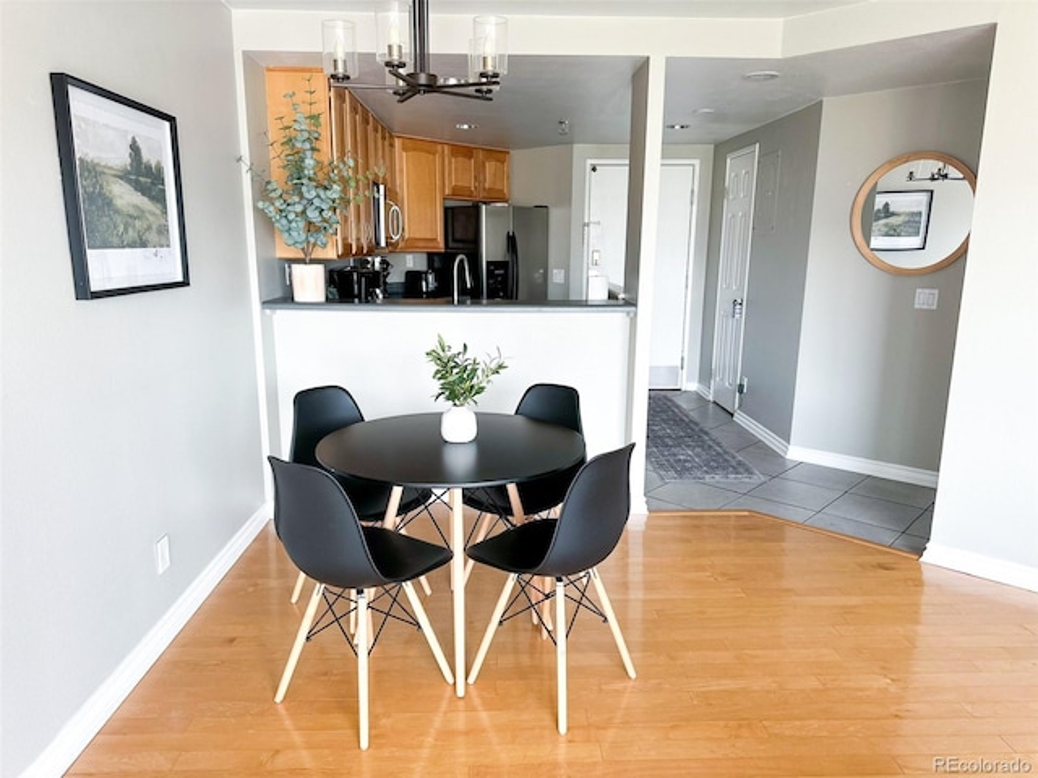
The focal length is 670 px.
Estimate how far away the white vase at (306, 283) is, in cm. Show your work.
Endpoints: (308, 263), (308, 303)
Physical size ≈ 20.9 cm
Size in the image = 303 − 263 = 40 px
Distance from the camera = focal length × physical size / size in the image = 670 × 20.9 / 40 = 350.1 cm
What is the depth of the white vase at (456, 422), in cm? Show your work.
Endpoints: (458, 405), (458, 444)
Physical size ≈ 13.5 cm
Size in the image = 444 − 405 = 39 px
Distance from the camera = focal length × physical size / size in the image = 670 × 13.5 / 39 = 231.9 cm
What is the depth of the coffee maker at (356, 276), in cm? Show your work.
Endpoints: (327, 272), (390, 271)
Physical size ≈ 35.3 cm
Size in the image = √((390 − 327)² + (272 − 271)²) = 63 px
Distance from the camera = focal length × physical size / size in the image = 670 × 35.3 / 63 = 375.4 cm
